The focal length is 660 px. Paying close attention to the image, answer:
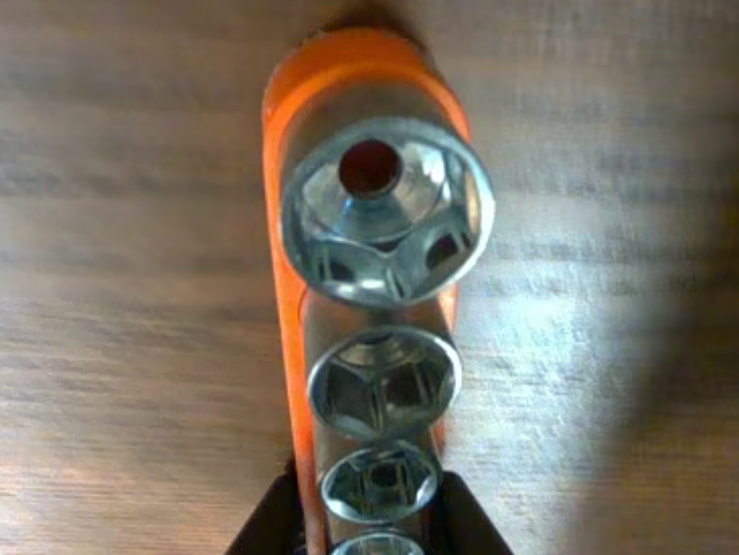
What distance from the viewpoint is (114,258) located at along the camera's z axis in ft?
0.239

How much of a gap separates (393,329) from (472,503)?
2.9 centimetres

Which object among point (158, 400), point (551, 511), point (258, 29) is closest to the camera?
point (258, 29)

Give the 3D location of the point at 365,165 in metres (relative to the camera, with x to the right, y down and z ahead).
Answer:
(0.000, -0.010, 0.061)

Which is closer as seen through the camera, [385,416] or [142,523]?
[385,416]

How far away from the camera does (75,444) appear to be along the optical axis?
8.8 centimetres

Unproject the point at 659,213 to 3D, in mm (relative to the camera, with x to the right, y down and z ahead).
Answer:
(33, -7, 75)

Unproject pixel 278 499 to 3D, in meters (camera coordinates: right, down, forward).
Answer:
(-0.011, 0.028, 0.082)

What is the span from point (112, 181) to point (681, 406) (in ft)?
0.267

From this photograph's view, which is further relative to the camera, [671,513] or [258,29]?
[671,513]

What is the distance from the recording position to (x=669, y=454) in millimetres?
100

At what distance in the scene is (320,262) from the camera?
59 millimetres

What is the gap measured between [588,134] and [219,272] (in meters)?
0.043

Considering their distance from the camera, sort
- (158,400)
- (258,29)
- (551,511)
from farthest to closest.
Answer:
1. (551,511)
2. (158,400)
3. (258,29)

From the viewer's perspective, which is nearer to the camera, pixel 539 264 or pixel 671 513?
pixel 539 264

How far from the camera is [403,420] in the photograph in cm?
7.1

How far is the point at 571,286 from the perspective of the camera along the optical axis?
0.080 m

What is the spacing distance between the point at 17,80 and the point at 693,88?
0.067 m

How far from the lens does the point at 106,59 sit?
0.200 ft

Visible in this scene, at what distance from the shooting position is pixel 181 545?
0.102 metres

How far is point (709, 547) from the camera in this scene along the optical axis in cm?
11.6
